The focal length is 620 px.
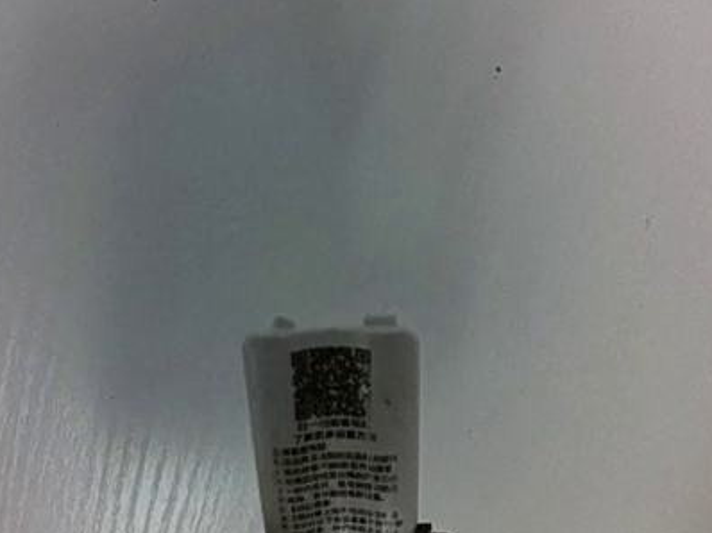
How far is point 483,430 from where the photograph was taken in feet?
0.56

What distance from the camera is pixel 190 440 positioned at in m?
0.15

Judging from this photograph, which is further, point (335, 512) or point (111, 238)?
point (111, 238)

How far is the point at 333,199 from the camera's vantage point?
0.509 feet

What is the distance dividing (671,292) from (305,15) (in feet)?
0.46

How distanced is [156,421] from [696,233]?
17.4 centimetres

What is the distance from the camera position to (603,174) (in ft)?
0.56

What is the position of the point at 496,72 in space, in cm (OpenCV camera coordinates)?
(3.9, -5.4, 16.2)

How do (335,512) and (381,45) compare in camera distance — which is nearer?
(335,512)

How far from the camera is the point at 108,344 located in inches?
5.73

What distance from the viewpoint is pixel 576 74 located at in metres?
0.17

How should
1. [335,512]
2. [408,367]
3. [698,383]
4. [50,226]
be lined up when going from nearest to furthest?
1. [335,512]
2. [50,226]
3. [408,367]
4. [698,383]

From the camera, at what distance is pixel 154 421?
0.491 ft

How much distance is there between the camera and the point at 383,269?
0.523 ft

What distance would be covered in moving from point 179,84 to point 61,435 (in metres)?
0.10

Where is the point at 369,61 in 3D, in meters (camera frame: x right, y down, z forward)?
(0.004, -0.053, 0.154)

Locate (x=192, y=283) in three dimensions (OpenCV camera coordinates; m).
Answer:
(-0.041, 0.004, 0.149)

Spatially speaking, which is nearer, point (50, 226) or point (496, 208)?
point (50, 226)

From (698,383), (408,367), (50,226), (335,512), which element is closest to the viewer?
(335,512)

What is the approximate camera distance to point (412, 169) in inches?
6.26

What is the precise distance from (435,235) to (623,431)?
92mm

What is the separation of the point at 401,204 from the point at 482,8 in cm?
6.1

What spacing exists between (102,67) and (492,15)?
0.348 feet
